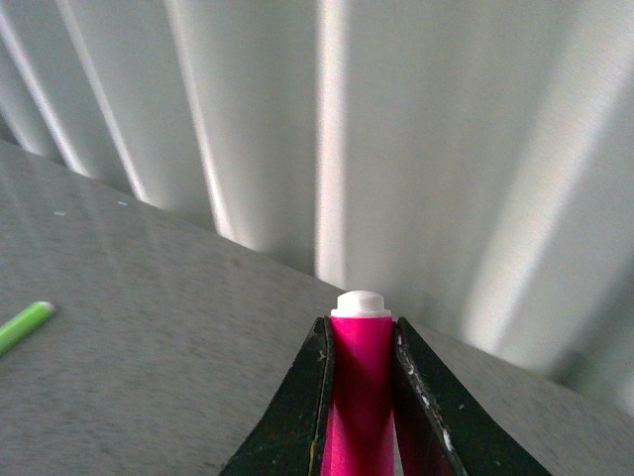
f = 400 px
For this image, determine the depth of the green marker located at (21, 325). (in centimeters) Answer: 34.3 cm
